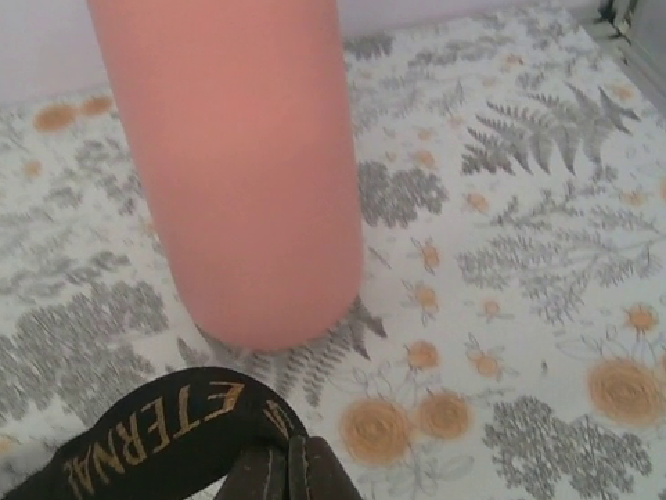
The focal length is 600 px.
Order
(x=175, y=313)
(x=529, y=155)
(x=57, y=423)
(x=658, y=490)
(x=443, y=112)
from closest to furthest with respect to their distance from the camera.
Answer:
1. (x=658, y=490)
2. (x=57, y=423)
3. (x=175, y=313)
4. (x=529, y=155)
5. (x=443, y=112)

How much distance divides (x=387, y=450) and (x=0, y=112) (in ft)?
1.550

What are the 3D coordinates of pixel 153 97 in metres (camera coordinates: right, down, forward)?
(-0.072, -0.060, 0.231)

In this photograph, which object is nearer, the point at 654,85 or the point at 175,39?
the point at 175,39

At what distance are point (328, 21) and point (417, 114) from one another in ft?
0.934

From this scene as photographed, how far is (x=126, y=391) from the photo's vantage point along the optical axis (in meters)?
0.362

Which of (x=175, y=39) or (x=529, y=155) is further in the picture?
(x=529, y=155)

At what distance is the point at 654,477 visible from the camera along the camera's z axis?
32.4 cm

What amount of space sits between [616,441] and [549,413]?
0.036 metres

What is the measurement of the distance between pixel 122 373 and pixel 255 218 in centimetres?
16.4

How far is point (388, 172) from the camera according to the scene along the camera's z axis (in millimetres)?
471

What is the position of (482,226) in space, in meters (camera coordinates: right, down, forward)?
(0.105, -0.017, 0.433)

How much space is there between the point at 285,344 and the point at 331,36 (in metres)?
0.190

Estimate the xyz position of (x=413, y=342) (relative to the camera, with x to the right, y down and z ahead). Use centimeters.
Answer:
(4.9, 5.8, 37.8)

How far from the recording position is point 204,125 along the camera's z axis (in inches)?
9.30

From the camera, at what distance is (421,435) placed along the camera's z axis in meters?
0.341

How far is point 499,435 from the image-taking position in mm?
340

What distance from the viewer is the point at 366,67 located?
55.6cm

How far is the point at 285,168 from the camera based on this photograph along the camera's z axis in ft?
0.857

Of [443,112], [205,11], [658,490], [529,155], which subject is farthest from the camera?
[443,112]

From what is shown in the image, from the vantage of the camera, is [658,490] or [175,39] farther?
[658,490]

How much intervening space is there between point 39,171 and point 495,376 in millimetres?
398

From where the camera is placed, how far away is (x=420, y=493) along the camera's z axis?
0.321 m
